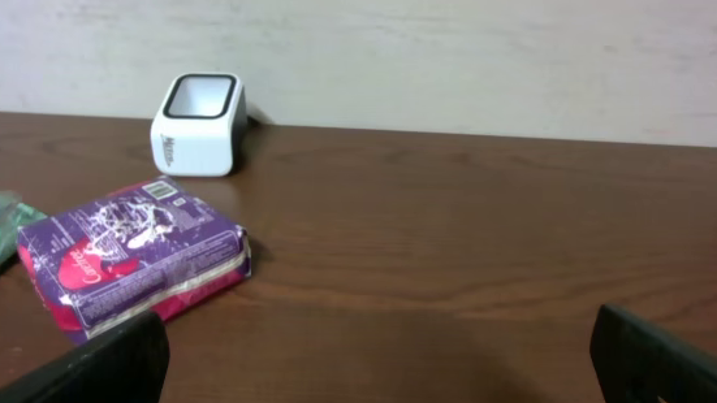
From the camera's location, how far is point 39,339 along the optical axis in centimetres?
29.6

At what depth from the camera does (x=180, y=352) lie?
288 millimetres

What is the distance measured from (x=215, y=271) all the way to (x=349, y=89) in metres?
0.364

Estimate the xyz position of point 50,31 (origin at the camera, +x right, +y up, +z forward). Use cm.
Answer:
(-42.1, 23.2, 58.2)

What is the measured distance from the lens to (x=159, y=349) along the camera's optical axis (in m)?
0.095

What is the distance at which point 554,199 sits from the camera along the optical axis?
462 millimetres

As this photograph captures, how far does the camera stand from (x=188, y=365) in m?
0.280

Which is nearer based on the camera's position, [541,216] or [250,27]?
[541,216]

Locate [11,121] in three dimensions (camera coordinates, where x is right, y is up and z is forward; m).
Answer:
(-0.504, 0.117, 0.623)

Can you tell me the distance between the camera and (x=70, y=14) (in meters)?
0.567

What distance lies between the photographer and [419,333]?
30.3 cm

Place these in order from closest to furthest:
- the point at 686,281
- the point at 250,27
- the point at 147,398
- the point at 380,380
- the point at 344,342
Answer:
1. the point at 147,398
2. the point at 380,380
3. the point at 344,342
4. the point at 686,281
5. the point at 250,27

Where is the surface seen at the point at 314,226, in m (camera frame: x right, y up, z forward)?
(-0.042, -0.024, 0.412)

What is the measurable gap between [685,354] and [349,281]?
290 millimetres

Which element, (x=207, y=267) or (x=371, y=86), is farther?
(x=371, y=86)

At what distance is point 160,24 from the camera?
0.566m

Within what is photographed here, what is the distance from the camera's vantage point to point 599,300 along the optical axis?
0.331m

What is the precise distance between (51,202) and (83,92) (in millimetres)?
257

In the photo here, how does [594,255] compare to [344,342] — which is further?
[594,255]

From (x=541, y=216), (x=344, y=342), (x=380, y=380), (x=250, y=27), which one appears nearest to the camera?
(x=380, y=380)

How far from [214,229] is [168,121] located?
0.693 feet

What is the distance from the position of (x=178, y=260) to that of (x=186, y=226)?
0.031 m

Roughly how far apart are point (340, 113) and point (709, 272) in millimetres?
464
